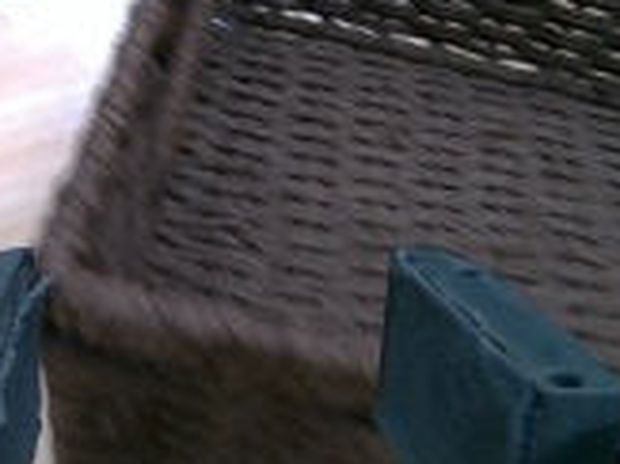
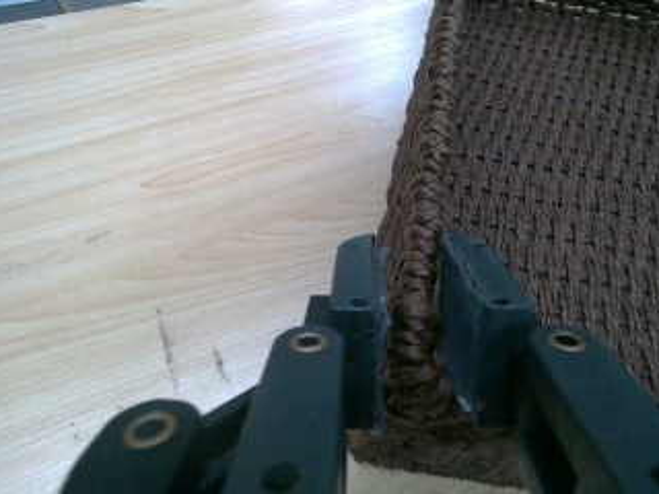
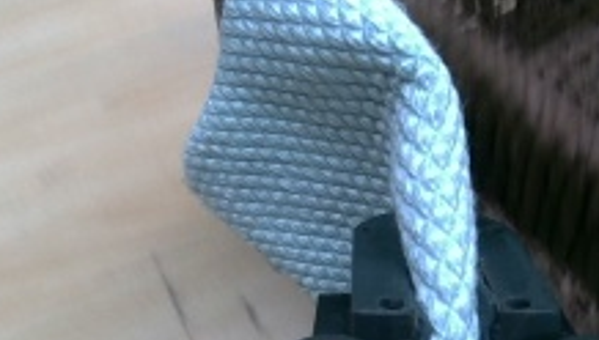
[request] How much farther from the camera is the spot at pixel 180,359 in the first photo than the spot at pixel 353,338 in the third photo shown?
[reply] 81 millimeters
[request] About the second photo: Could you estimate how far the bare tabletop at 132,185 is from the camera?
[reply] Around 262 millimeters
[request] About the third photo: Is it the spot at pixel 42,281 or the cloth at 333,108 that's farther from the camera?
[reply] The spot at pixel 42,281
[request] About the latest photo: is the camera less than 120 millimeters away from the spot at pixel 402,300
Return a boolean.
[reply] True
